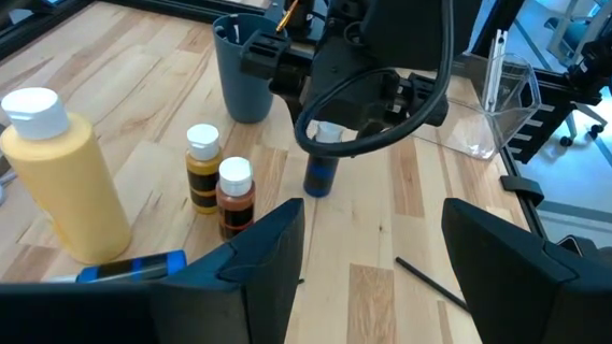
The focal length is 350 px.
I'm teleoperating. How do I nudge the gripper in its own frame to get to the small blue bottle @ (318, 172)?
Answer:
left by 3.9 cm; down by 9.3 cm; forward by 25.3 cm
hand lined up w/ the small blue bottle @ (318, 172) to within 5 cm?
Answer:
nope
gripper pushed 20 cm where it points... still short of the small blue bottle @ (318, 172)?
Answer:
yep
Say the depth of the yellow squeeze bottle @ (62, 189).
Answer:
roughly 23.8 cm
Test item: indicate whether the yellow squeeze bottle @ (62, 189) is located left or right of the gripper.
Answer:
left
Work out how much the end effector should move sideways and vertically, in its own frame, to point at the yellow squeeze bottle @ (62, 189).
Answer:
left by 20.5 cm; down by 4.9 cm
